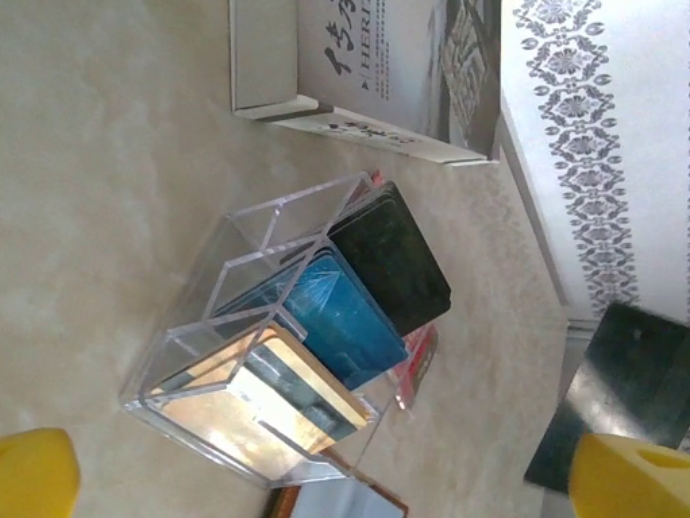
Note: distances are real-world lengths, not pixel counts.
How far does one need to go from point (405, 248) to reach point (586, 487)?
0.509 feet

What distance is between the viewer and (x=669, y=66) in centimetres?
49.3

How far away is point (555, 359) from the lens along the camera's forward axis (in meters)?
0.835

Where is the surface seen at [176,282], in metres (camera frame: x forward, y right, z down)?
(0.217, -0.070, 0.010)

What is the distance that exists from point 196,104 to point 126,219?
0.200 feet

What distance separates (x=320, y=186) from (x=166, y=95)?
0.352ft

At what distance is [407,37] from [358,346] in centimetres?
17.6

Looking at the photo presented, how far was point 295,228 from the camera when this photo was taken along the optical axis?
0.920 feet

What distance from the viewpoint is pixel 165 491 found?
0.698 ft

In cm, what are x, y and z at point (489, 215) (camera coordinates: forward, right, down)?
(55.3, 14.8, -4.5)

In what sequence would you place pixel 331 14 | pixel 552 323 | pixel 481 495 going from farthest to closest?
1. pixel 552 323
2. pixel 481 495
3. pixel 331 14

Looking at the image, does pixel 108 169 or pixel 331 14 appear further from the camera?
pixel 331 14

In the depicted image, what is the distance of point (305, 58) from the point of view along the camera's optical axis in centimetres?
22.3

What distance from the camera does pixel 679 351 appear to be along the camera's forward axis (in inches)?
8.29

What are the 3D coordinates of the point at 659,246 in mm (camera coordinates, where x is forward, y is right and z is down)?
(721, 417, -17)

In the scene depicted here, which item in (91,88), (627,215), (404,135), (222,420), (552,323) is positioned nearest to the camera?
(91,88)

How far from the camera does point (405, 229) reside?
23.2 centimetres

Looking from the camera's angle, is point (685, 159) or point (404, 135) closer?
point (404, 135)

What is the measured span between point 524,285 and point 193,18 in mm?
550

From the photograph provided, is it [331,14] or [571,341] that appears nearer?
[331,14]

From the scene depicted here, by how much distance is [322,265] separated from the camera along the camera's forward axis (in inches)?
8.13

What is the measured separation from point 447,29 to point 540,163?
0.345 m

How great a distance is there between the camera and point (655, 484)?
2.90 inches
